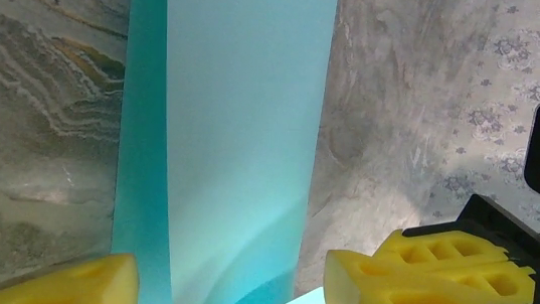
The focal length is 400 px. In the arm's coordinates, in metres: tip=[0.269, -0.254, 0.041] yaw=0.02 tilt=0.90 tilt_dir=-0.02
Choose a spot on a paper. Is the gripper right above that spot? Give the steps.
Paper: pixel (238, 114)
Where the gripper would land: (162, 231)
Gap right in the picture ≈ 0.033 m
Gap up in the picture ≈ 0.022 m
Picture right, in the arm's axes = (cos(yaw), sin(yaw)) = (cos(0.02), sin(0.02)) = (1.000, 0.020)
Picture up, in the arm's axes = (-sin(yaw), cos(yaw)) = (-0.020, 1.000)
Move = gap right * picture right + gap up * picture up = 0.033 * (1.000, 0.020) + 0.022 * (-0.020, 1.000) = (0.033, 0.023) m
Target = tip + move = (0.269, -0.254) + (0.033, 0.023) = (0.302, -0.231) m
Length of the move = sqrt(0.033^2 + 0.023^2) = 0.040 m
Lined up (within 0.02 m)? 0.040 >= 0.02, so no
